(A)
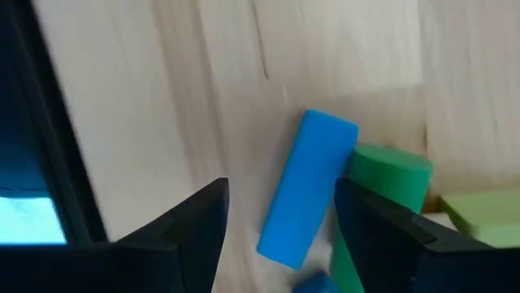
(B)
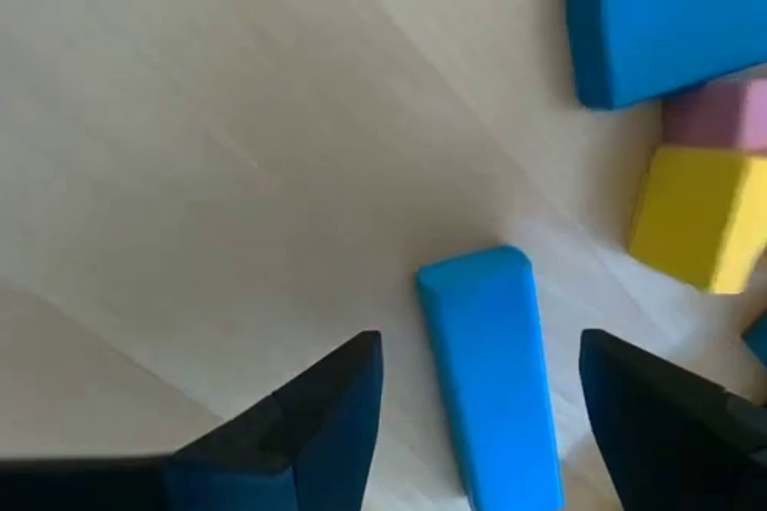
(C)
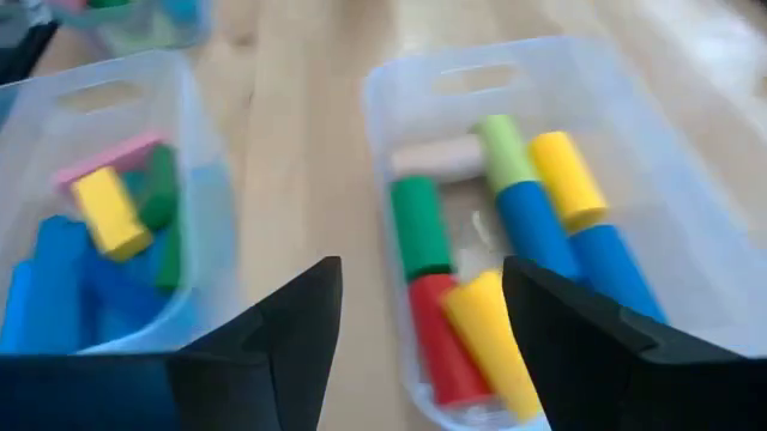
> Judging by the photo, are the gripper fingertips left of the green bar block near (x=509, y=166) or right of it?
Left.
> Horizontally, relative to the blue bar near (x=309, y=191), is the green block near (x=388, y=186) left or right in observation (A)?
Right.
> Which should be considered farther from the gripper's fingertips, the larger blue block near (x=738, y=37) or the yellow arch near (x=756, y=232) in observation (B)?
The larger blue block.
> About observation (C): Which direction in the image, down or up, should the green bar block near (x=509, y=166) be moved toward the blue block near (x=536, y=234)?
Down.
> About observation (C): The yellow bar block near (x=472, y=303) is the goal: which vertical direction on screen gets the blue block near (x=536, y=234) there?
Down.
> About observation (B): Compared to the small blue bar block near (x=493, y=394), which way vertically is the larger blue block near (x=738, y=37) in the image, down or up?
Up.
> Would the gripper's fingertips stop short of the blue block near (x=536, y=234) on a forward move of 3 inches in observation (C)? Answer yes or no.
Yes.
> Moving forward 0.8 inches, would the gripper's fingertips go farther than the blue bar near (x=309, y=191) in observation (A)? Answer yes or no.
Yes.
